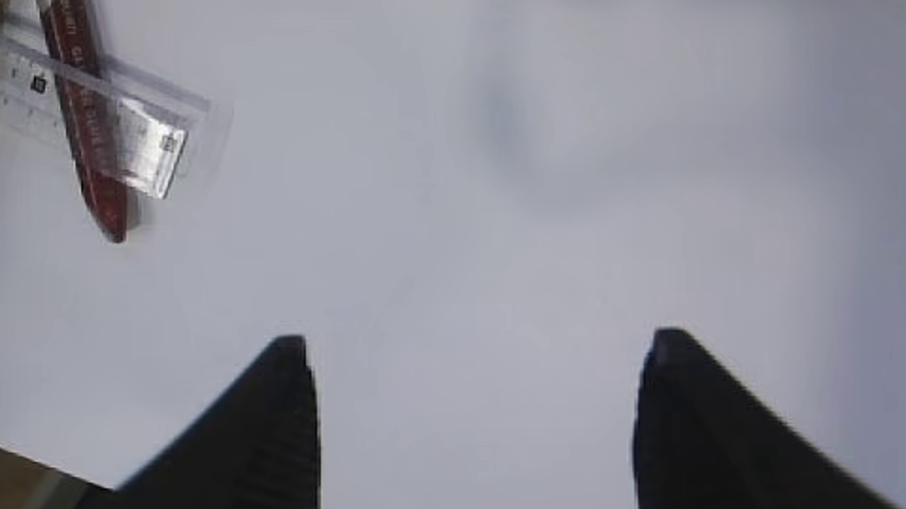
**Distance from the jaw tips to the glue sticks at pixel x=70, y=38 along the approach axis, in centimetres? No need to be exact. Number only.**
21

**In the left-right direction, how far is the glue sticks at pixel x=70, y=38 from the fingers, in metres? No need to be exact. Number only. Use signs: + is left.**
0.13

